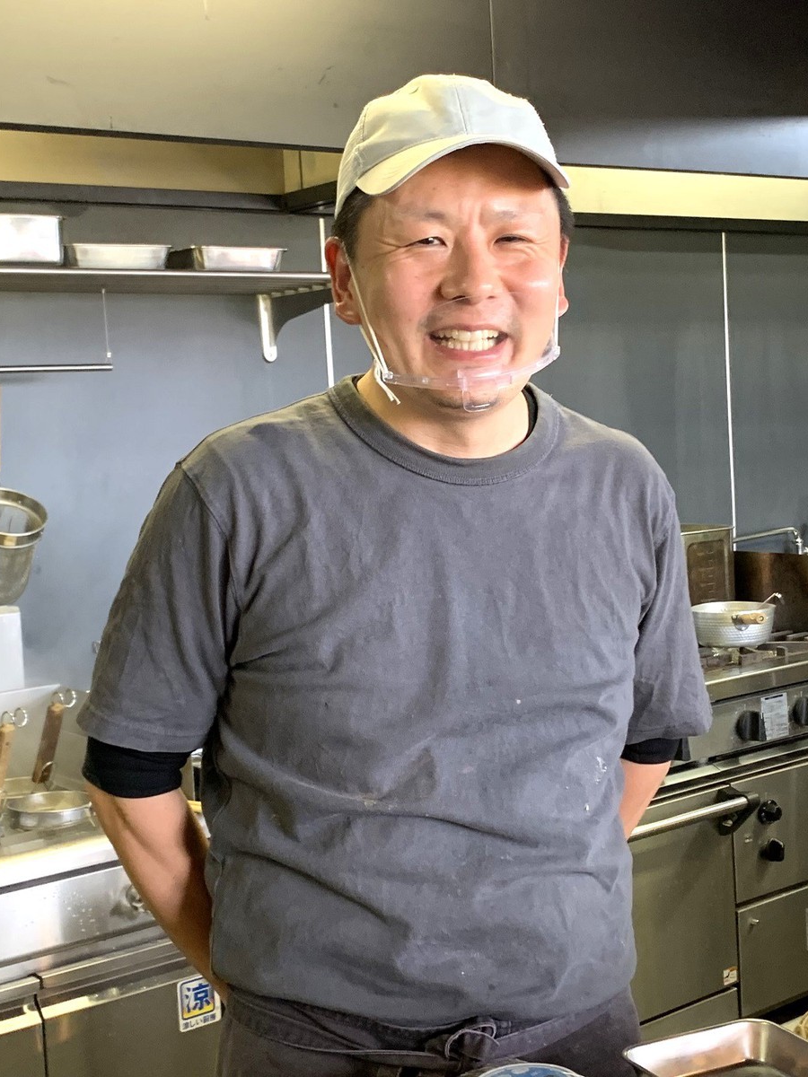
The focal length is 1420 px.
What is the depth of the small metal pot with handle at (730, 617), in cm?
343.9
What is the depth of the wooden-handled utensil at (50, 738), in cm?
259.6
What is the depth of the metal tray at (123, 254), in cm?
265.2
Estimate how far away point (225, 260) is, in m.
2.771
